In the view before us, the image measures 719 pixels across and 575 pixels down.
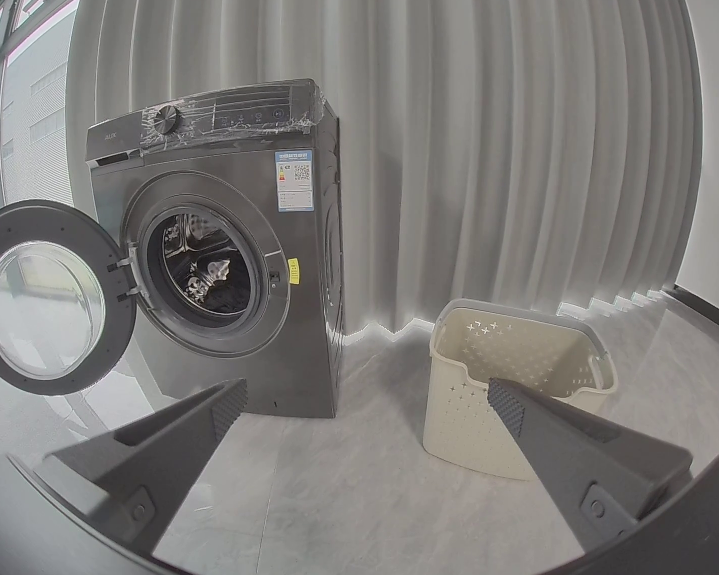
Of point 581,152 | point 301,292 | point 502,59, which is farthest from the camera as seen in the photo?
point 581,152

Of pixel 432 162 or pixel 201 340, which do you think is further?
pixel 432 162

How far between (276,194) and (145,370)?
93.0 centimetres

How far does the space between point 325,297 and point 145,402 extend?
0.77 meters

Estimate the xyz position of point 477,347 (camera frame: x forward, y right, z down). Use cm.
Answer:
(68.2, 32.1, 17.0)

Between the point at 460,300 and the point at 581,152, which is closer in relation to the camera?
the point at 460,300

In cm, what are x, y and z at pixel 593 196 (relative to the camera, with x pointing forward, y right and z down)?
(85.8, 104.0, -37.0)

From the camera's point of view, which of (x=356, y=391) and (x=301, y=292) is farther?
(x=356, y=391)

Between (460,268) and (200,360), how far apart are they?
3.008 feet

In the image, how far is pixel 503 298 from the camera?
3.443 ft

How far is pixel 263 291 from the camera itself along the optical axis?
1.787 feet

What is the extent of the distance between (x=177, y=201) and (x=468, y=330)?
0.76 m

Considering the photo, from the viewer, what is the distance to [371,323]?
1.12 metres

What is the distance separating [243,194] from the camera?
0.45 metres

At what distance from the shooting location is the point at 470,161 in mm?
776

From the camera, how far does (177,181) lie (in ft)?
1.43

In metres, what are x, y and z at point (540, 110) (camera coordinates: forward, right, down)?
(0.698, 0.671, -0.632)

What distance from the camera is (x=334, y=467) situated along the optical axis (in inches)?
23.67

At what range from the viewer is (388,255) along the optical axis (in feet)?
3.17

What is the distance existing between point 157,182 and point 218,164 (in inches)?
6.35

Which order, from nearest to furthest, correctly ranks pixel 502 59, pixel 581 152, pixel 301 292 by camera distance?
1. pixel 301 292
2. pixel 502 59
3. pixel 581 152

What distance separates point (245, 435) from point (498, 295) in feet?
3.38

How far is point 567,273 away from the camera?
1.00m
